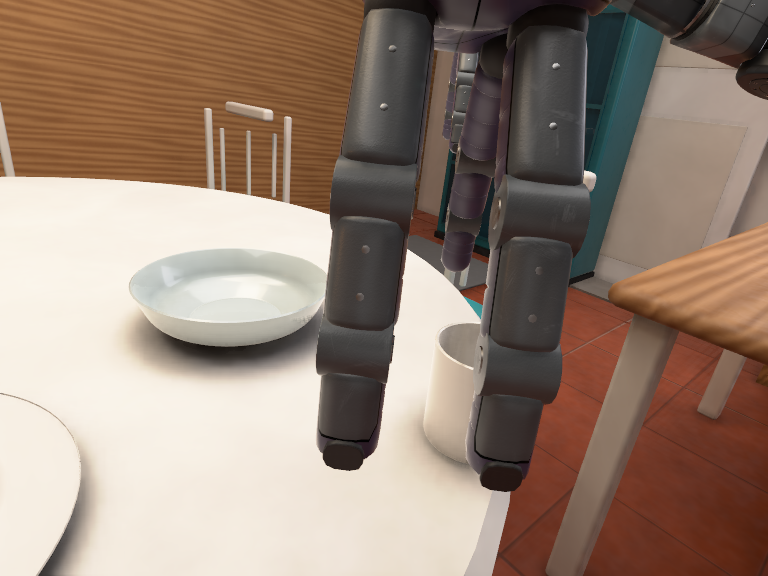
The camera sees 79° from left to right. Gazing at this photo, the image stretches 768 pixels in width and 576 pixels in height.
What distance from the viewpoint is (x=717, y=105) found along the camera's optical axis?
8.409 ft

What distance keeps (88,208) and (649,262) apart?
3.045 metres

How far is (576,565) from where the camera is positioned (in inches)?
42.36

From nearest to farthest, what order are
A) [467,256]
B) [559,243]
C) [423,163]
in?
[559,243] < [467,256] < [423,163]

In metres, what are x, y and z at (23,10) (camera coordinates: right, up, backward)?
(-1.792, 1.379, -2.320)

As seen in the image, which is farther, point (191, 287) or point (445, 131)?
point (445, 131)

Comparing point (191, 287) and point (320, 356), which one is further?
point (191, 287)

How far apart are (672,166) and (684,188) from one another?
0.489 ft

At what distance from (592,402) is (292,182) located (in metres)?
2.693

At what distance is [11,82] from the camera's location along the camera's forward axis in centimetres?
238.6

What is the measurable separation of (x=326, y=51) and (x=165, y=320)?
346.9 cm

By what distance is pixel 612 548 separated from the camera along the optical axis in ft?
4.082

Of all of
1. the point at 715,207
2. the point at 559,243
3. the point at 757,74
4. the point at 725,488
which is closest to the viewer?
the point at 559,243

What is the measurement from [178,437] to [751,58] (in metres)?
0.788

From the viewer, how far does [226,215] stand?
102.6cm

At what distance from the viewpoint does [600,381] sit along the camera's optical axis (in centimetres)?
201.7

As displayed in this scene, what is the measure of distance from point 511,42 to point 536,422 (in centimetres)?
11.0

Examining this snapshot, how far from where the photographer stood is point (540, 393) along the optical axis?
0.398 ft

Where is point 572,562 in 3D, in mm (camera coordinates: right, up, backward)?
(437, -636, -1081)

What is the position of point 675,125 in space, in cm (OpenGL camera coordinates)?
(170.0, 94.8, -272.2)

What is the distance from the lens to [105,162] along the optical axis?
2.783 meters

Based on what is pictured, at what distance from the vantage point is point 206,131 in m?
2.142

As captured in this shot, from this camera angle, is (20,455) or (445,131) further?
(445,131)
